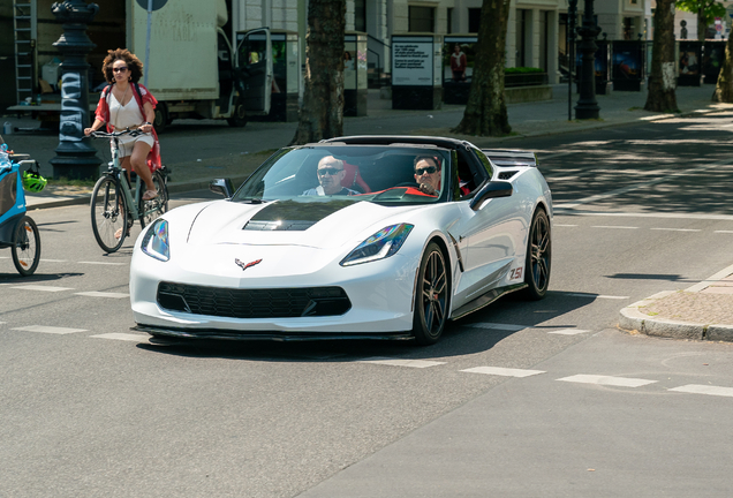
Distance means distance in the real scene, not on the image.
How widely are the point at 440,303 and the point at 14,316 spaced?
3.09 metres

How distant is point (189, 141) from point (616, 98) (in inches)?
1115

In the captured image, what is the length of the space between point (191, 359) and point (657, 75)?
3584cm

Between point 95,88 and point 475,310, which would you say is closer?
point 475,310

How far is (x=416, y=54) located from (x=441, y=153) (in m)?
30.0

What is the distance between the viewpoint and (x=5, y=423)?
5391mm

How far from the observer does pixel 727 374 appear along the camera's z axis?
6332 millimetres

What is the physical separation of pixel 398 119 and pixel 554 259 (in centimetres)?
2256

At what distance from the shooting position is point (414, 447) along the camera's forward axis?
4961 millimetres

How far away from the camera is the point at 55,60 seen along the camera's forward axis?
28.0 m

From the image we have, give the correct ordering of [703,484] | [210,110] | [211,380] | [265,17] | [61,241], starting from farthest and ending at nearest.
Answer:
1. [265,17]
2. [210,110]
3. [61,241]
4. [211,380]
5. [703,484]

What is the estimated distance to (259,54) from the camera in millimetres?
29922

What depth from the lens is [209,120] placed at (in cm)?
3359

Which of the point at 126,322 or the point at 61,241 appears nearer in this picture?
the point at 126,322

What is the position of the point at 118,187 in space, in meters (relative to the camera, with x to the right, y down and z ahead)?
(-2.43, -0.60, 11.34)

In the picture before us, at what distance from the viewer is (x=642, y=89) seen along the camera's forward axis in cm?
5691

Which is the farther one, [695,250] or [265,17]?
[265,17]

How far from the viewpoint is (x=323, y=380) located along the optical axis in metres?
6.21

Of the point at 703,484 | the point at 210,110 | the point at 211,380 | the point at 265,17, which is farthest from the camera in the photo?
the point at 265,17

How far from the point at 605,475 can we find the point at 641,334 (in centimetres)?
301

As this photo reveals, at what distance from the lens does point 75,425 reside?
5344 mm

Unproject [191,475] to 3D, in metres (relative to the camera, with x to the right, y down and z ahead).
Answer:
(-0.69, 0.89, 4.57)

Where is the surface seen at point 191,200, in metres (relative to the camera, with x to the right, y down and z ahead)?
(-2.48, -0.70, 16.48)
